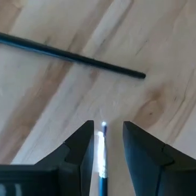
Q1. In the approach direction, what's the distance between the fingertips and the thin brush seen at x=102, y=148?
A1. Something like 0.4 inches.

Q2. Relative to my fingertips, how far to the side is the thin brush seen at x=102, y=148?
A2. About 0.2 inches left.

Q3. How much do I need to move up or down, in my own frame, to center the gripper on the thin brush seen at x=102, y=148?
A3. Offset is 0.8 inches down.

